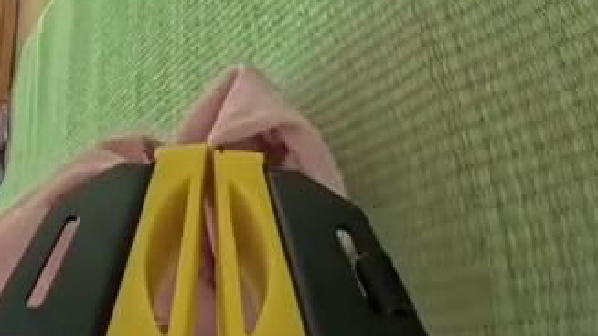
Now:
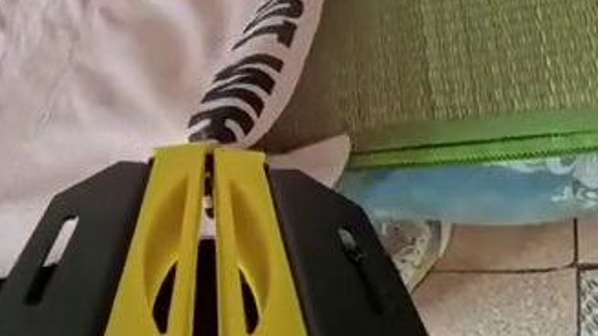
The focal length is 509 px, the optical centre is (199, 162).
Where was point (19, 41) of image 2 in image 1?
hidden
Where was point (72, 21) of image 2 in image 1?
out of view
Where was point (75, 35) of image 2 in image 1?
out of view
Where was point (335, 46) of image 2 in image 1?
out of view
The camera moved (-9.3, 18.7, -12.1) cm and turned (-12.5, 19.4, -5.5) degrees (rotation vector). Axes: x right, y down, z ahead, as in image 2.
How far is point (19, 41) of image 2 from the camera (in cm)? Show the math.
In image 1: hidden, so can't triangulate
Estimated depth: about 53.8 cm
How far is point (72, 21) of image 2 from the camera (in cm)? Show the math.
In image 1: out of view, so can't triangulate
Estimated depth: about 47.4 cm
